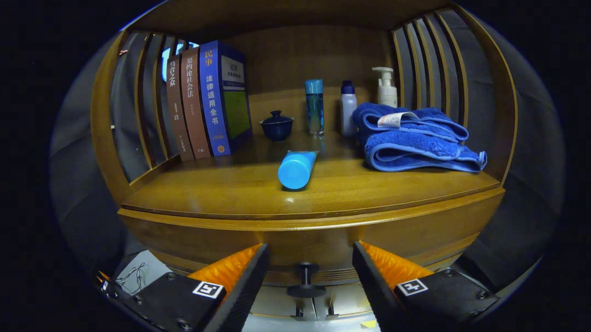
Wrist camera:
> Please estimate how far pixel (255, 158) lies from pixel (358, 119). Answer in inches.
6.3
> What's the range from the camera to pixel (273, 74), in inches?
15.6
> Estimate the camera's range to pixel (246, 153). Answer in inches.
12.0
